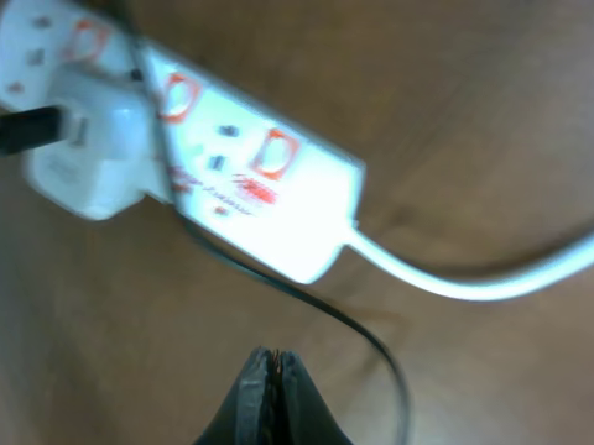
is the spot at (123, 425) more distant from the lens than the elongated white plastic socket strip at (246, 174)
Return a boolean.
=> True
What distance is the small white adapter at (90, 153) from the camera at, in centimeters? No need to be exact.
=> Approximately 17 centimeters
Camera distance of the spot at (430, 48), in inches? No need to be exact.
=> Approximately 7 inches
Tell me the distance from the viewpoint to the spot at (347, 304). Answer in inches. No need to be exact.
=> Approximately 10 inches
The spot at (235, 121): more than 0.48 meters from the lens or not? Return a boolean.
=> False
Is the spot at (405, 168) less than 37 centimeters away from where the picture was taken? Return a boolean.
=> True
